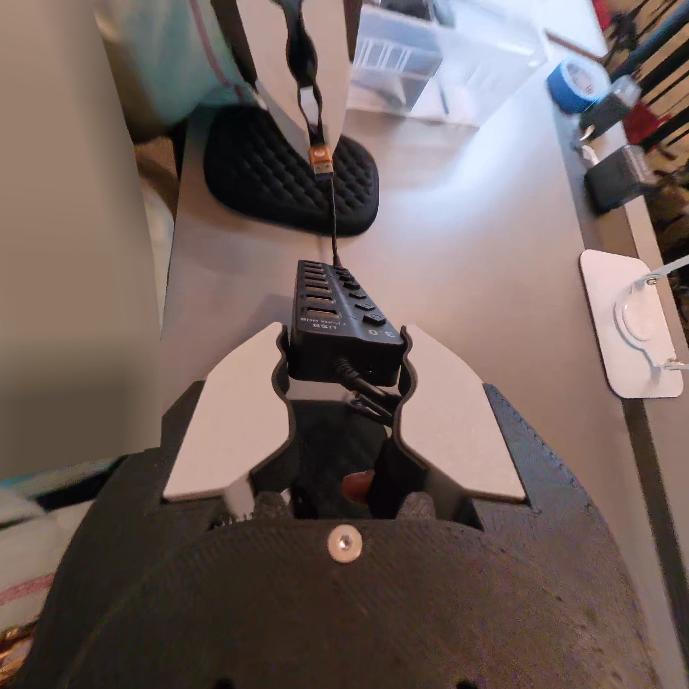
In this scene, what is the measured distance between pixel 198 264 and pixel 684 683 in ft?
2.29

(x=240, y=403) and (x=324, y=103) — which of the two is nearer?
(x=240, y=403)

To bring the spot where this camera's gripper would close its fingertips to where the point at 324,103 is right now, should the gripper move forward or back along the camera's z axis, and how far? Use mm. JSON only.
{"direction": "forward", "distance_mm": 47}

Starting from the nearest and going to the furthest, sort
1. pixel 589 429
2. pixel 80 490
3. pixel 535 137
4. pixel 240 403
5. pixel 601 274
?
pixel 240 403, pixel 80 490, pixel 589 429, pixel 601 274, pixel 535 137

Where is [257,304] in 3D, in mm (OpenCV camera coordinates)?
(-84, -38, 277)

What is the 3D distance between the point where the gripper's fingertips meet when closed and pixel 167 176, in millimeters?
292

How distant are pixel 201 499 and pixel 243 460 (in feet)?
0.04

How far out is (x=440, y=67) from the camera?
1.104 ft

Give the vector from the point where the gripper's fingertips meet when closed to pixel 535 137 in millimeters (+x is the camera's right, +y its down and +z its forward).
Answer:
(318, -335, 335)

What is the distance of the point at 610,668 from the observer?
0.04 meters

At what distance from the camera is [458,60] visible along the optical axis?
332 millimetres

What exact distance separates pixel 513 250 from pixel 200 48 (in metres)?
0.41

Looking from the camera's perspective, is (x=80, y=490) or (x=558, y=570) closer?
(x=558, y=570)

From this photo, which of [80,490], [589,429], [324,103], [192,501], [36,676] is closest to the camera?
[36,676]

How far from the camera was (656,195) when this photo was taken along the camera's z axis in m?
1.92

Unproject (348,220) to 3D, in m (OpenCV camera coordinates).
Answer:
(0.004, -0.132, 0.309)

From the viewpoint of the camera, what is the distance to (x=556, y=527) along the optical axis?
56mm

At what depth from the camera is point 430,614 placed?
0.04 meters

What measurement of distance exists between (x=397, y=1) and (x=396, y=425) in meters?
0.55

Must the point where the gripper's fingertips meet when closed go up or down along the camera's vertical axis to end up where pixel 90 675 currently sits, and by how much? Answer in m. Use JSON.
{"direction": "down", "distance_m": 0.050}

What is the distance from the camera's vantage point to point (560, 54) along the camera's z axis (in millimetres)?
567

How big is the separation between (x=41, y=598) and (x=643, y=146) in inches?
78.18

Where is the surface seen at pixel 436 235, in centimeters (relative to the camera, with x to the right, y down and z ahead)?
(11.6, -13.7, 36.5)

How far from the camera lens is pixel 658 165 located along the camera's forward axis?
2063mm

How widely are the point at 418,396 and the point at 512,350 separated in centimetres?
33.2

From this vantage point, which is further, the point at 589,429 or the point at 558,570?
the point at 589,429

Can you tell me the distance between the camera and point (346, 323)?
12.3 cm
